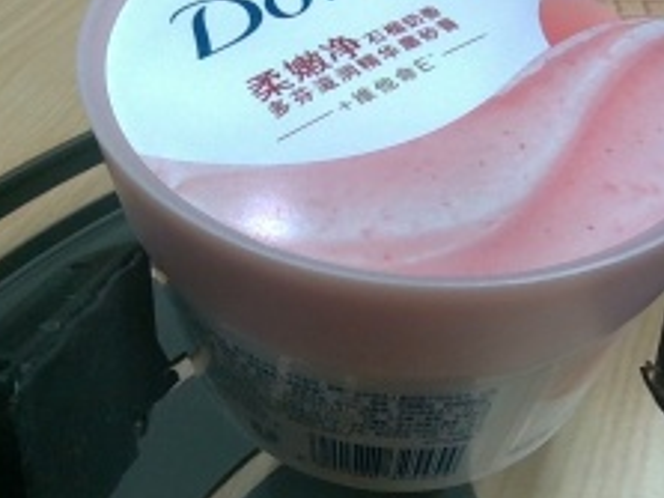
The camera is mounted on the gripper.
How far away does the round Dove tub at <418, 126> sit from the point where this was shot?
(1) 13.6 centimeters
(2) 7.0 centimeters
(2)
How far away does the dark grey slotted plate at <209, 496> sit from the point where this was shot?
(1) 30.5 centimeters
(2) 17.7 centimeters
(2)
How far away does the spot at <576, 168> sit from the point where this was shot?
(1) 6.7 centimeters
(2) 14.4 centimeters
(1)
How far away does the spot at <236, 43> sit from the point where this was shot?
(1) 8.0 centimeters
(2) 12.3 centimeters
(1)
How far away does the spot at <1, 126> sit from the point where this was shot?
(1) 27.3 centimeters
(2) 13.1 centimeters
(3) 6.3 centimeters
(1)
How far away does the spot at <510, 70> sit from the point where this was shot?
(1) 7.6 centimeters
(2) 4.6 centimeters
(1)
